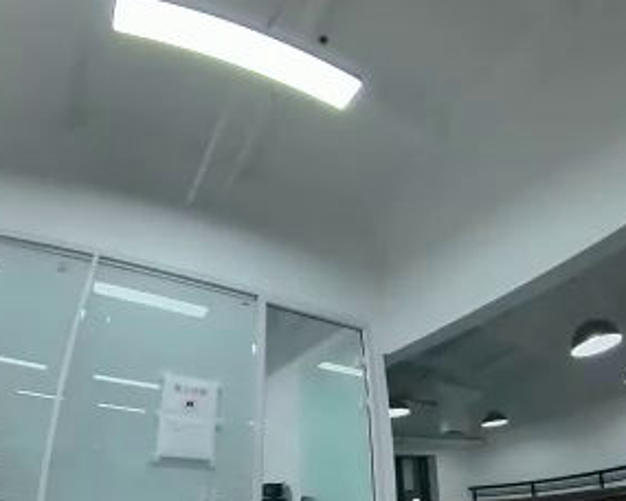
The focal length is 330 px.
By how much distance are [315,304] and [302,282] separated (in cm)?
19.8

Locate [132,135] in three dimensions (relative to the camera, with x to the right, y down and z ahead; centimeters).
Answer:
(-137.5, -98.9, 246.3)

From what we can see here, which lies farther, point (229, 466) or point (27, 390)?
point (229, 466)

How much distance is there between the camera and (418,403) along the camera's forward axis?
15.264 feet

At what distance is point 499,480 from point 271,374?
580.7 centimetres

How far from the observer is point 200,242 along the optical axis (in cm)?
225.4

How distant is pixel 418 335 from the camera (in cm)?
236.2

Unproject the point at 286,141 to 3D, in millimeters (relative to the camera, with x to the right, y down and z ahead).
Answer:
(-194, -870, 2716)

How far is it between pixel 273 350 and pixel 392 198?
184.3 cm

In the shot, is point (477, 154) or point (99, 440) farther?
point (477, 154)

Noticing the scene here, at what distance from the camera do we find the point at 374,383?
2.34m

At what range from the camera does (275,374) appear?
2225mm

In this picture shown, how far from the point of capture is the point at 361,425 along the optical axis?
2158 millimetres

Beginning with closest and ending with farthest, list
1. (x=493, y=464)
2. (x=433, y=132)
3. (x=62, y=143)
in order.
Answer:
(x=62, y=143)
(x=433, y=132)
(x=493, y=464)

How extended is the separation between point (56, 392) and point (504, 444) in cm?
703.9

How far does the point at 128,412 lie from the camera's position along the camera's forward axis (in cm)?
135.1

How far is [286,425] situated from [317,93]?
2057 millimetres

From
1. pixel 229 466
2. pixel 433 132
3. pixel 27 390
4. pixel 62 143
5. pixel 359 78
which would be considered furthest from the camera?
pixel 433 132

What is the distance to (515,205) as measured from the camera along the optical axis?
2.06 m

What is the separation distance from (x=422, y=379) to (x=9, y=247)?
18.528 ft

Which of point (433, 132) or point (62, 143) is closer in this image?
point (62, 143)

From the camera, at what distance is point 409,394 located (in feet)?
15.67

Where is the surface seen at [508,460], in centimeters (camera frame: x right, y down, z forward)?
(384.2, 358.5, 505.2)
